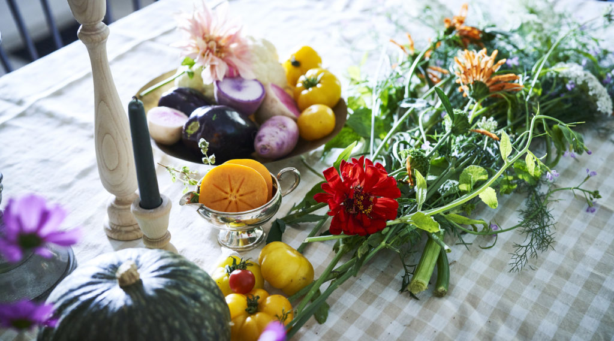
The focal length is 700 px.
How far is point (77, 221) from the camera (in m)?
0.878
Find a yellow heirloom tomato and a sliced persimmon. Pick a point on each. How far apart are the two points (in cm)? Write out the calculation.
Yellow heirloom tomato: at (285, 267), depth ≈ 75.1 cm
Sliced persimmon: at (232, 189), depth ≈ 77.1 cm
Difference in the image plane ≈ 10.2 cm
Depth difference = 77.1 - 75.1 = 2.0 cm
Distance = sqrt(difference in the image plane^2 + depth difference^2) = sqrt(10.2^2 + 2.0^2) = 10.4 cm
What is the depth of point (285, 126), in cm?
94.4
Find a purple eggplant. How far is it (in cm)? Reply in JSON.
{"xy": [220, 132], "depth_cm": 90.4}
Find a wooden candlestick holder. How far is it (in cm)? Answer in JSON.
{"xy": [154, 224], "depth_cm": 74.0}
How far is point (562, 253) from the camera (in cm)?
84.6
